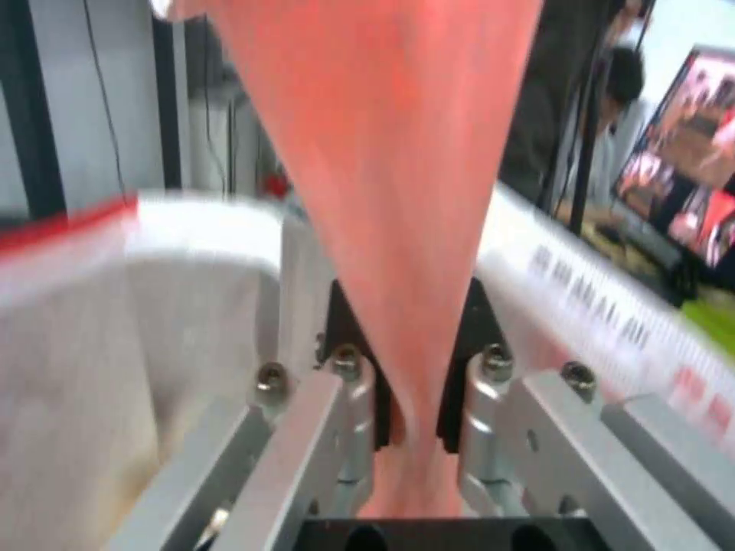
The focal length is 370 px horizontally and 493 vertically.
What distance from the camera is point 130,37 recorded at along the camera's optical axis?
0.881m

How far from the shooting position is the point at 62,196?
0.700 metres

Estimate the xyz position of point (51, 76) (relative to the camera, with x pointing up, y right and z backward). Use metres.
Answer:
(0.268, -0.567, -0.658)

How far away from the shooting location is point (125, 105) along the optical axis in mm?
901

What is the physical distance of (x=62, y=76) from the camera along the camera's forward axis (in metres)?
0.685

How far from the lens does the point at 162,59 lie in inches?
40.43

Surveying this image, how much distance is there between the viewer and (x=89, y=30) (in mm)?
747

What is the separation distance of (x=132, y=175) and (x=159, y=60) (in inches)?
10.13

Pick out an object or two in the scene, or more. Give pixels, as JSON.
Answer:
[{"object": "red cup", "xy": [398, 190]}]

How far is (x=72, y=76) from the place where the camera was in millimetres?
713

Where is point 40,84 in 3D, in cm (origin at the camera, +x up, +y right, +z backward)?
(24.6, -56.1, -62.9)

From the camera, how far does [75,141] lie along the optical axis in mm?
742
